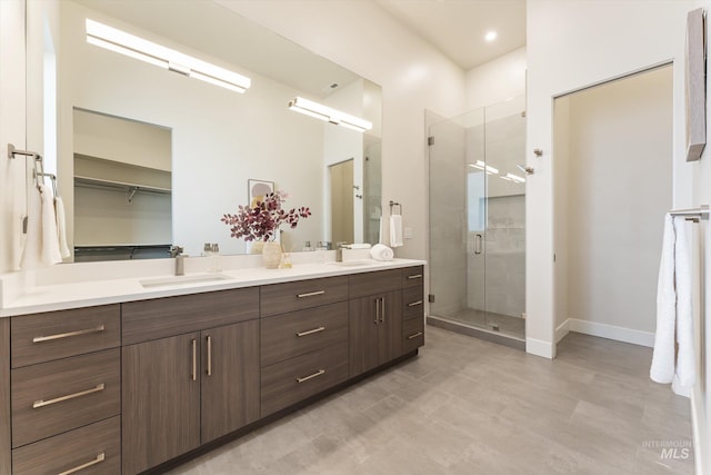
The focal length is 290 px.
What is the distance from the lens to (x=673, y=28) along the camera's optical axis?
211 cm

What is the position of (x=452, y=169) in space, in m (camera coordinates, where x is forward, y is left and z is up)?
(3.83, -1.27, 0.88)

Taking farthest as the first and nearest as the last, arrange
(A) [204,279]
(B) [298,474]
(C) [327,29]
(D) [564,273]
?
(D) [564,273] > (C) [327,29] > (A) [204,279] > (B) [298,474]

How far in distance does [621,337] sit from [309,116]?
393 centimetres

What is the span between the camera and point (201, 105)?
2041mm

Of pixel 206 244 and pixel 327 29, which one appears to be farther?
pixel 327 29

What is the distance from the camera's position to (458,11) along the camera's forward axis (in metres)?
3.21

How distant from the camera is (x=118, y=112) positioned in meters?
1.74

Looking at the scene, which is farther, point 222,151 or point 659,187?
point 659,187

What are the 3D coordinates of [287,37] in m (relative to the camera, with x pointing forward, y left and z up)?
(2.44, 0.57, 1.66)

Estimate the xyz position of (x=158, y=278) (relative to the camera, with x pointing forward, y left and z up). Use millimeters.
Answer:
(1710, 1148, -239)

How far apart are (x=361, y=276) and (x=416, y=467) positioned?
117 cm

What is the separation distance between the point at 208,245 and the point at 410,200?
2285mm

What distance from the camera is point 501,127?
342 centimetres

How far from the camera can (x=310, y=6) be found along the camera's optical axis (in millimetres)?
2582

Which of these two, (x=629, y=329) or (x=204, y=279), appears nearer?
(x=204, y=279)

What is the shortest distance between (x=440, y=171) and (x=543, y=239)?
150 cm

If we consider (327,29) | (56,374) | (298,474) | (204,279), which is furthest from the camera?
(327,29)

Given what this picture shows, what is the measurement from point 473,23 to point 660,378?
3.82 m

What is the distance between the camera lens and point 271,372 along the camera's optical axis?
67.5 inches

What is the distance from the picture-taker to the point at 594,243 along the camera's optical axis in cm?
330

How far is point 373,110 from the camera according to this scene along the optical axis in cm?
308

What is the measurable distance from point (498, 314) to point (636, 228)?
163cm
